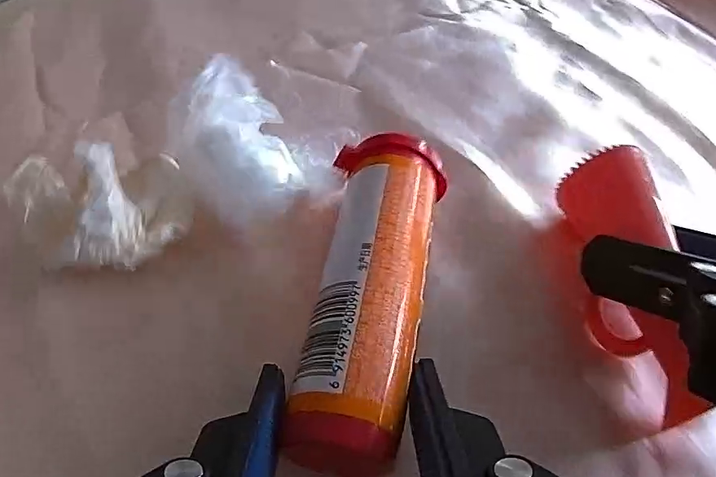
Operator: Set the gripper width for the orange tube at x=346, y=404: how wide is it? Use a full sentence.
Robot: To fit around the orange tube at x=346, y=404, the fingers should spread 2.5 cm.
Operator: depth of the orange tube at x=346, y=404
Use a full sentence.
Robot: The camera is separated from the orange tube at x=346, y=404 by 9.9 cm.
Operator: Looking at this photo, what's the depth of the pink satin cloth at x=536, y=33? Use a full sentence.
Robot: The estimated depth of the pink satin cloth at x=536, y=33 from the camera is 24.9 cm.
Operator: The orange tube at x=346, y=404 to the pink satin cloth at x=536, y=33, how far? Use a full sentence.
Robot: As the crow flies, the orange tube at x=346, y=404 to the pink satin cloth at x=536, y=33 is 23.9 cm.
